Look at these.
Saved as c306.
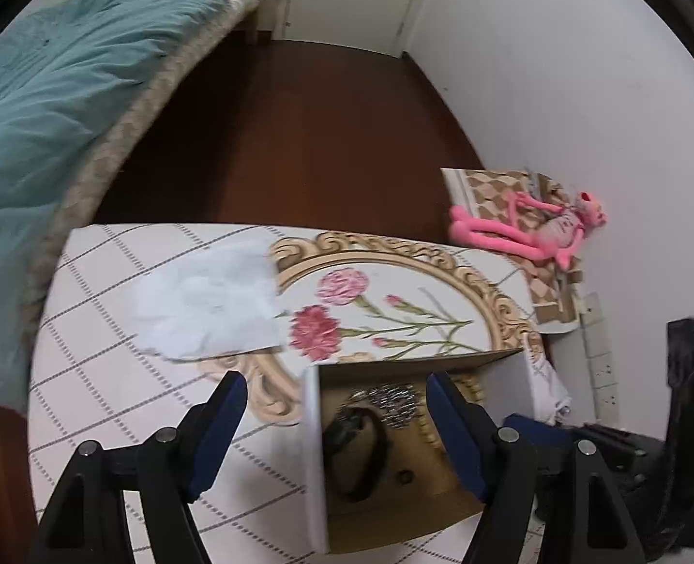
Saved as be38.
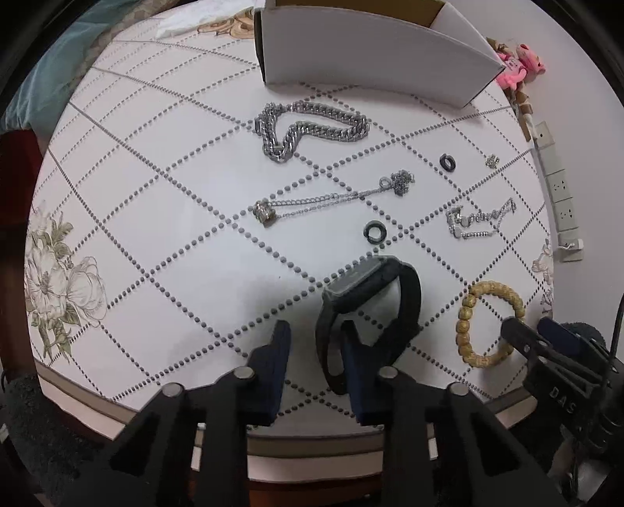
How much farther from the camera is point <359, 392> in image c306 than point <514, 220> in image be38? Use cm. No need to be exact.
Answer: 8 centimetres.
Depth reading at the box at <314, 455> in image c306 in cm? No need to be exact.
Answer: ~14 centimetres.
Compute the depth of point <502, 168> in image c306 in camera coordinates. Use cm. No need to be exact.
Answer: ~101 centimetres.
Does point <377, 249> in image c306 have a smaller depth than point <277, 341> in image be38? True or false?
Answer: False.
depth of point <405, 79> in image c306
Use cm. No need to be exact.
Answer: ~158 centimetres.
